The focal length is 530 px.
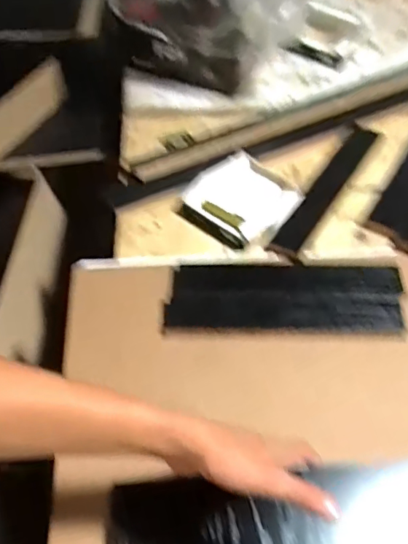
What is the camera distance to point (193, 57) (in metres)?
0.961

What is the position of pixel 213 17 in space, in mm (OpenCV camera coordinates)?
(14, -361, 817)

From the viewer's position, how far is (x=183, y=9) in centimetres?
85.1

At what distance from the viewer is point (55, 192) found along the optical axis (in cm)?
105.9

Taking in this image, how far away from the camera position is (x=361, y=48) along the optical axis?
40.60 inches

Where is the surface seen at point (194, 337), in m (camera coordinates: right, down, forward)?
(-0.012, 0.080, 0.647)

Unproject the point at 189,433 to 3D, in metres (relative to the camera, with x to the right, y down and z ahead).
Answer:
(-0.011, 0.123, 0.397)

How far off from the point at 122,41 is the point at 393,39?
500 millimetres

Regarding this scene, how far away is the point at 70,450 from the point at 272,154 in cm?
62.8

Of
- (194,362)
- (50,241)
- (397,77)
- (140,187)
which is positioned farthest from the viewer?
(50,241)

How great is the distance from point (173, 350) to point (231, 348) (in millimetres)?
70

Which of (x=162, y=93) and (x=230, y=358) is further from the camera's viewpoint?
(x=162, y=93)

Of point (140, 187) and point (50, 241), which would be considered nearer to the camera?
point (140, 187)

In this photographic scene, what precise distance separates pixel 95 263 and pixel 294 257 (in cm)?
27.1

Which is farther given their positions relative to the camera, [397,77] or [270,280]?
[397,77]

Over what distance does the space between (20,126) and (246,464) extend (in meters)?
0.865

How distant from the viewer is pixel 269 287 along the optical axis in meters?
0.677

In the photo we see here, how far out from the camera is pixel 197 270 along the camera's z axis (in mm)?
714

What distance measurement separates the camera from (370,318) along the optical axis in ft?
2.160

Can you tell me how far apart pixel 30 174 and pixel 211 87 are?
1.217 feet

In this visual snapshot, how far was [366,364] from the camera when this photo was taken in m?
0.623

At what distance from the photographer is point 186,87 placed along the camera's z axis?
39.09 inches

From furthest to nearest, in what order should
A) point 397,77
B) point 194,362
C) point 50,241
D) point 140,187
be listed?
point 50,241 > point 397,77 > point 140,187 > point 194,362
